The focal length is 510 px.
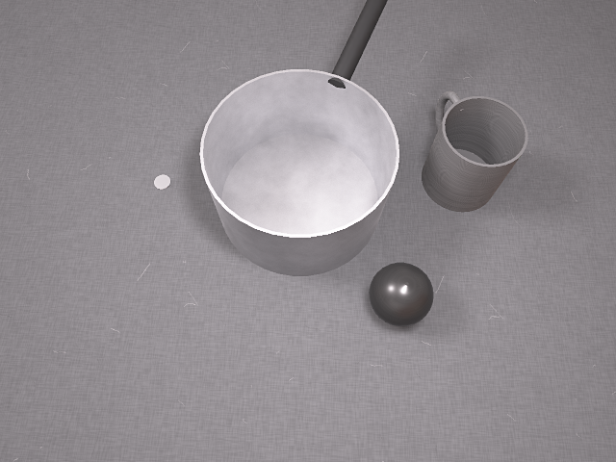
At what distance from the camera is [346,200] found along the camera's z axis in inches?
24.27

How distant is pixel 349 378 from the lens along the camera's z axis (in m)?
0.534

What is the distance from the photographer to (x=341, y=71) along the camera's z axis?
0.556m

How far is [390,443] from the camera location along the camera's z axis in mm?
509

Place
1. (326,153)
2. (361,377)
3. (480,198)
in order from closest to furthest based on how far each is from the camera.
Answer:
(361,377) → (480,198) → (326,153)

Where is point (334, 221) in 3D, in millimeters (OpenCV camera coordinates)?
(31, -11, 605)

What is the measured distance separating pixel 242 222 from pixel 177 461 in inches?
9.50

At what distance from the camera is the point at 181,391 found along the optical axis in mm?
527

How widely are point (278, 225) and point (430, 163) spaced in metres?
0.190

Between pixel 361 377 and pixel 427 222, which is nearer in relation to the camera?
pixel 361 377

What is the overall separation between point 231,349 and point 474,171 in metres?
0.316

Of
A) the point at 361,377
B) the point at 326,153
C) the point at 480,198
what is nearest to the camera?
the point at 361,377

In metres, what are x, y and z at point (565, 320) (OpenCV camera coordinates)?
(0.282, 0.099, 0.562)

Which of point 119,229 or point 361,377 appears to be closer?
point 361,377

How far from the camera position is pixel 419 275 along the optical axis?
1.695 ft

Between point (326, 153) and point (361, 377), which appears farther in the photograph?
point (326, 153)

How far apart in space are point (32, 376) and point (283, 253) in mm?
290

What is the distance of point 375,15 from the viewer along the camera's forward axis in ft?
1.885

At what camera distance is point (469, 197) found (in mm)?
584

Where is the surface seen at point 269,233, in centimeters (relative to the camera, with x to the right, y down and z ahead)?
(-3.5, 0.2, 47.6)

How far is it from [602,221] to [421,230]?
21.8 centimetres

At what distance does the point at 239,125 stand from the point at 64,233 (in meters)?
0.240

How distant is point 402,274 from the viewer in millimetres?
513
